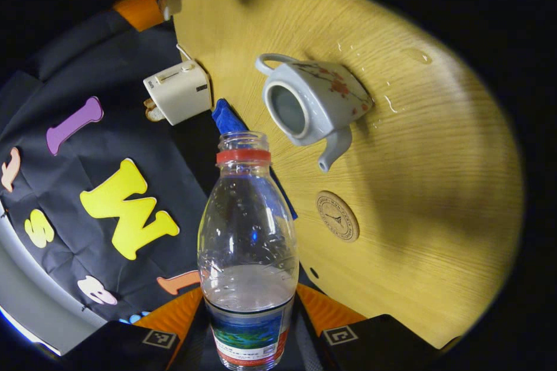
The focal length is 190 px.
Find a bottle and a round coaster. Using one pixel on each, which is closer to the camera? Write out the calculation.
Bottle: pixel (248, 258), depth ≈ 8.6 cm
Round coaster: pixel (337, 215), depth ≈ 32.7 cm
Compare the depths: 8.6 < 32.7
Closer to the camera: bottle
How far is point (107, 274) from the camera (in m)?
0.618
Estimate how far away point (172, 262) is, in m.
0.644
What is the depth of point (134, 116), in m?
0.480
